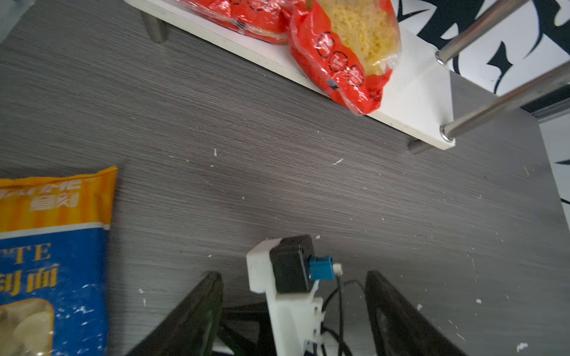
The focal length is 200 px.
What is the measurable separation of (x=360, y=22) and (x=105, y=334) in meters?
0.39

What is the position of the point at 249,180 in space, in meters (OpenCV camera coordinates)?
(-0.058, 0.013, 0.269)

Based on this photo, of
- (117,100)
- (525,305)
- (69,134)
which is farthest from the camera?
(525,305)

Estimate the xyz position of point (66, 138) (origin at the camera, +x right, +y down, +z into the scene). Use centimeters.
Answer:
(-24.5, -3.2, 21.5)

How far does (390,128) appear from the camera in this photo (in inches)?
15.19

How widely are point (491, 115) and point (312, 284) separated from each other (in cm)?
33.1

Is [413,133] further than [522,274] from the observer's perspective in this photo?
No

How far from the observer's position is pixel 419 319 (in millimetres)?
64

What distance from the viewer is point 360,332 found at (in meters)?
0.27

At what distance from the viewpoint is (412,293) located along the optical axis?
1.005 ft

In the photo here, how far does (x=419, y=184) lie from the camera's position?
1.220 feet

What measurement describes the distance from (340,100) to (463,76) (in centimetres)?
57.8

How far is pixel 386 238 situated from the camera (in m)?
0.32

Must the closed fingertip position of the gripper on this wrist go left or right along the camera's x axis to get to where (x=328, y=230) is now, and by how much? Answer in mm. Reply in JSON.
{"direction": "right", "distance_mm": 54}

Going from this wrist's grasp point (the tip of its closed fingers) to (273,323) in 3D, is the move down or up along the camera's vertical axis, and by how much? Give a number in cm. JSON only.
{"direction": "down", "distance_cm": 4.8}

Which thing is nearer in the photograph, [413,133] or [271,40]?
[271,40]

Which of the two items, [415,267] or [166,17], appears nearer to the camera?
[166,17]

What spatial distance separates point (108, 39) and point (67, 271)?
25.9 centimetres

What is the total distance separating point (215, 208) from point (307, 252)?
145mm

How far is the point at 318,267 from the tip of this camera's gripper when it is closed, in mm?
52

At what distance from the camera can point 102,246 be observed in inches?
7.23

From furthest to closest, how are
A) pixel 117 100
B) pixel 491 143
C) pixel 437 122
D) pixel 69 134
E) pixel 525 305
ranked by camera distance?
1. pixel 491 143
2. pixel 525 305
3. pixel 437 122
4. pixel 117 100
5. pixel 69 134

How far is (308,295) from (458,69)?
70.6 cm

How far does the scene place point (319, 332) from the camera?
0.15m

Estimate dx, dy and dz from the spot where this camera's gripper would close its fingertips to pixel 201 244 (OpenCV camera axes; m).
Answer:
(-0.105, 0.030, 0.137)

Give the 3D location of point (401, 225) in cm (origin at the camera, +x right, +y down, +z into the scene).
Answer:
(18.3, 8.7, 33.4)

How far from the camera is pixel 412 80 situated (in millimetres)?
340
